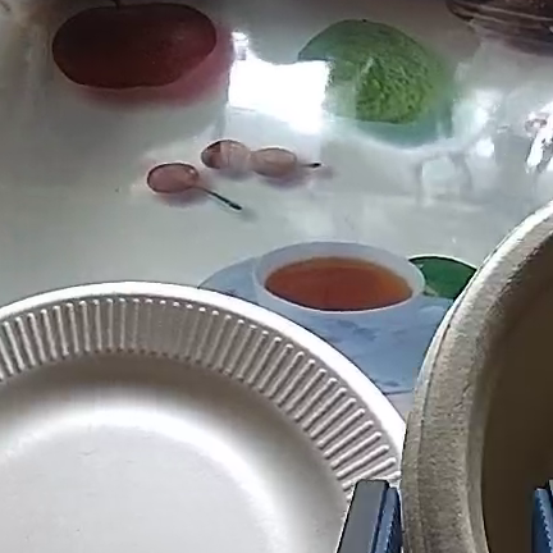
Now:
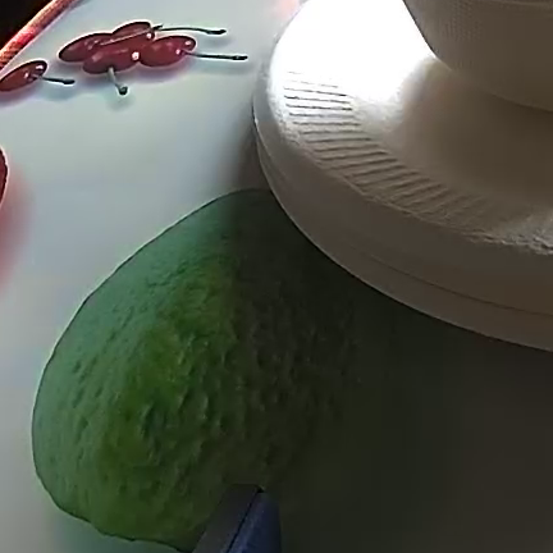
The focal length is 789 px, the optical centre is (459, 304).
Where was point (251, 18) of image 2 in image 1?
out of view
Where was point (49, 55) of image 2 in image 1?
out of view
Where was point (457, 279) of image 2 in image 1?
out of view
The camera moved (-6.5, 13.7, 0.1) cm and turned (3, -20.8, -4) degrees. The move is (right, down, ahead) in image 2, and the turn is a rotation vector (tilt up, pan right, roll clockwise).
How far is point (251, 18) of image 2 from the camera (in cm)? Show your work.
Match in image 1: out of view, so can't triangulate
Depth by eye ≈ 24.0 cm
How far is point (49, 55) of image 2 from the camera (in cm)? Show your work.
Match in image 1: out of view, so can't triangulate
Depth by eye ≈ 22.9 cm
